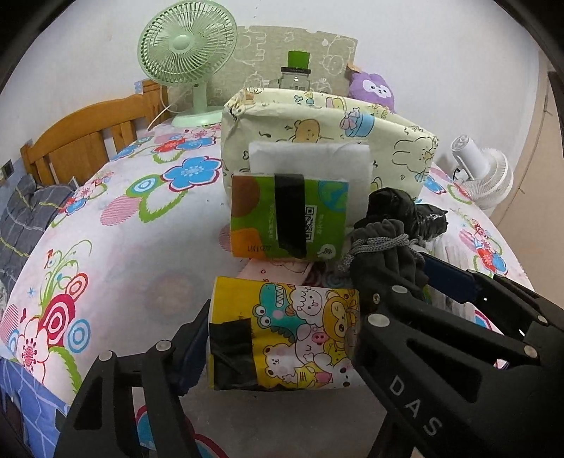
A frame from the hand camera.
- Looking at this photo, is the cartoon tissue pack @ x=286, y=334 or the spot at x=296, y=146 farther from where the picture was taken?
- I'd go with the spot at x=296, y=146.
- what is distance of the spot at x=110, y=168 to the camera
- It's roughly 26.8 cm from the lens.
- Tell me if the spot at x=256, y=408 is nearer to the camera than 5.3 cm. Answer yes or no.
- No
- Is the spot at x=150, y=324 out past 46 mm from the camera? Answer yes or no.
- Yes
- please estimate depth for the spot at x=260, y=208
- Close to 12.8 cm.
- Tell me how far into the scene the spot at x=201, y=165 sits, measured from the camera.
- Around 26.4 cm.
